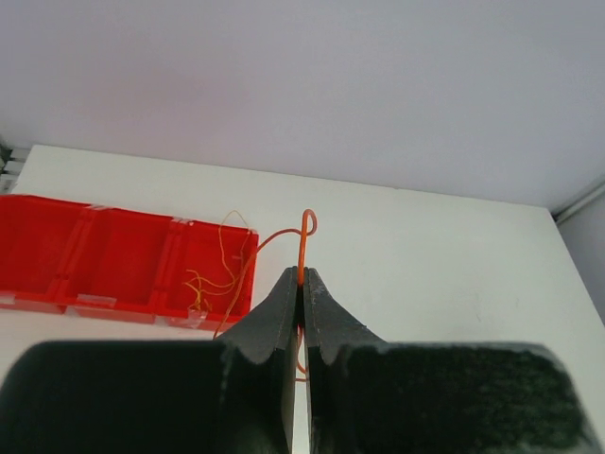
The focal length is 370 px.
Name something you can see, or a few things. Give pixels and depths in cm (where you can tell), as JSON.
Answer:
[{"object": "single orange wire", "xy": [302, 241]}, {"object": "red bin", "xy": [95, 256], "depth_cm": 52.8}]

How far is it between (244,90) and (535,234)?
696mm

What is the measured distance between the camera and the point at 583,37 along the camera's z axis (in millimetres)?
531

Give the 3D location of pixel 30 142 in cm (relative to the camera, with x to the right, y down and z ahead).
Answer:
(-47.3, -15.6, 63.2)

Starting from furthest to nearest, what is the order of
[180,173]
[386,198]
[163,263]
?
[386,198] > [180,173] > [163,263]

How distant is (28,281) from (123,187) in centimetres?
20.4

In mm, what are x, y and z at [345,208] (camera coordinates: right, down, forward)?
(79, -47, 728)

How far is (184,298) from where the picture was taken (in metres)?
0.550

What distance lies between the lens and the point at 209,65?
535 millimetres

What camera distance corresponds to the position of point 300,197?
71.7 cm

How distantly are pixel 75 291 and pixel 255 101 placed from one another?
37.8 cm

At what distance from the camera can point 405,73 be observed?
1.852ft

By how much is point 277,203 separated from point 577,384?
24.42 inches

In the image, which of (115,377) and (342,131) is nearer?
(115,377)

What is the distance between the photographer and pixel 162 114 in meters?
0.602

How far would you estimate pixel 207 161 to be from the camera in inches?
27.37

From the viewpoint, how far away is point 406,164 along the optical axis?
0.734 meters

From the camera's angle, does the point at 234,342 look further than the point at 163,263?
No
